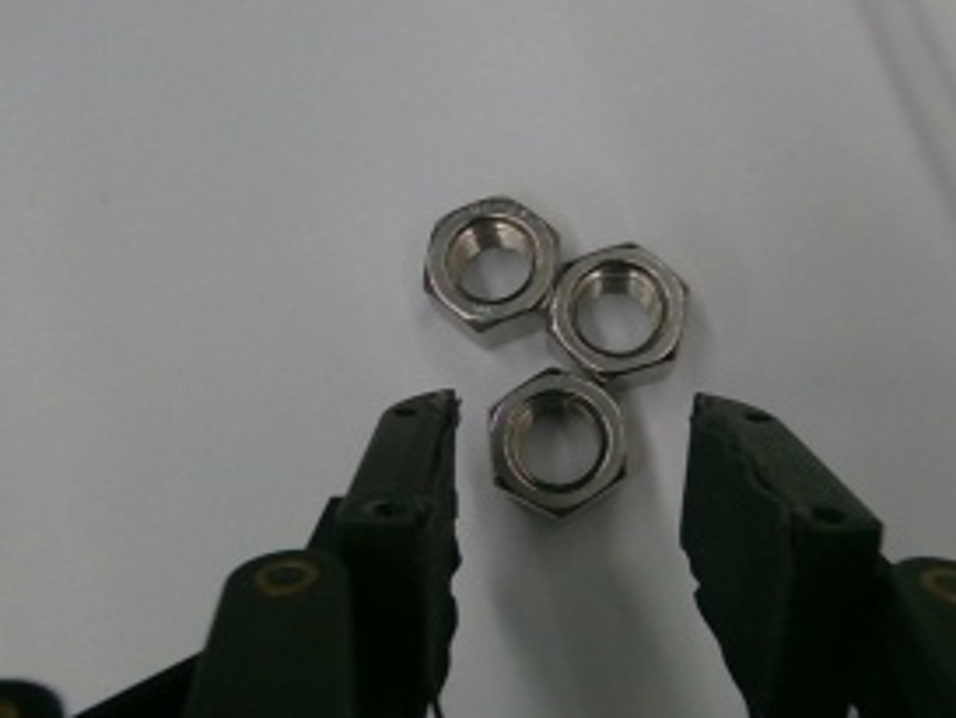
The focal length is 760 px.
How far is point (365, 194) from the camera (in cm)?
14.0
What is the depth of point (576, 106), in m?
0.139
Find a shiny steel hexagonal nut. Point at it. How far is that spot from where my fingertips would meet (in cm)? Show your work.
Where the fingertips would meet: pixel (556, 439), depth ~ 11.2 cm
Shiny steel hexagonal nut: pixel (625, 267), depth ~ 12.1 cm
Forward = object depth - fingertip depth = 12.1 - 11.2 = 0.9 cm
Right of the fingertips ~ 1.2 cm
Down from the fingertips ~ -2.7 cm
Distance = sqrt(forward**2 + right**2 + down**2) = sqrt(0.9**2 + 1.2**2 + (-2.7)**2) = 3.1 cm
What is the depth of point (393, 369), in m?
0.133
